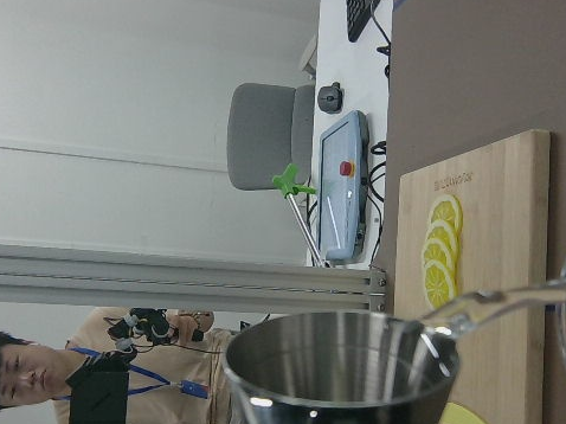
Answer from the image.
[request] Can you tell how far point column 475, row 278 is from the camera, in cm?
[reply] Around 50.1 cm.
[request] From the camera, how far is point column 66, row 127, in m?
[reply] Around 2.534 m.
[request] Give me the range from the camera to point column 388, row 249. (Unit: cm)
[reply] Around 70.7 cm.
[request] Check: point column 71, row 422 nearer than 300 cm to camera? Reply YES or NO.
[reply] YES.
